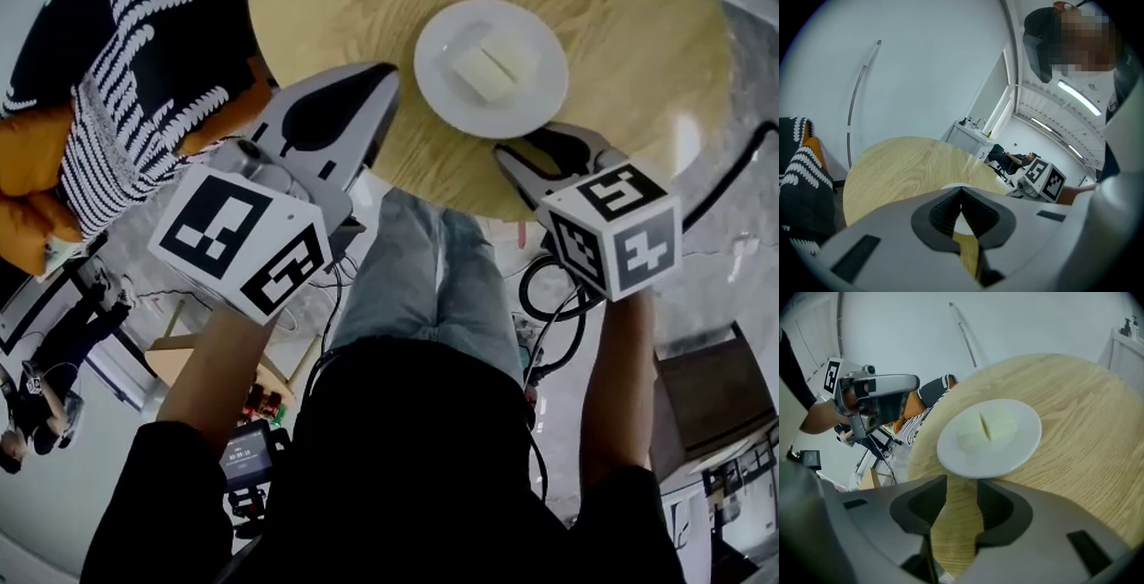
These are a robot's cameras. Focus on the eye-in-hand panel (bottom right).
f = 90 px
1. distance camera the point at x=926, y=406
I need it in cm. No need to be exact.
That's 103 cm.
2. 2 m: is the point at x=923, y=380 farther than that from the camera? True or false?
False
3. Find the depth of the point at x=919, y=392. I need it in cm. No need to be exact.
Approximately 96 cm.
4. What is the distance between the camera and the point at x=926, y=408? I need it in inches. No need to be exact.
40 in, roughly.
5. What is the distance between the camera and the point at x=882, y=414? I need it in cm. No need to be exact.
That's 15 cm.
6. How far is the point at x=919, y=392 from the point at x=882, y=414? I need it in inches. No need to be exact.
That's roughly 39 in.
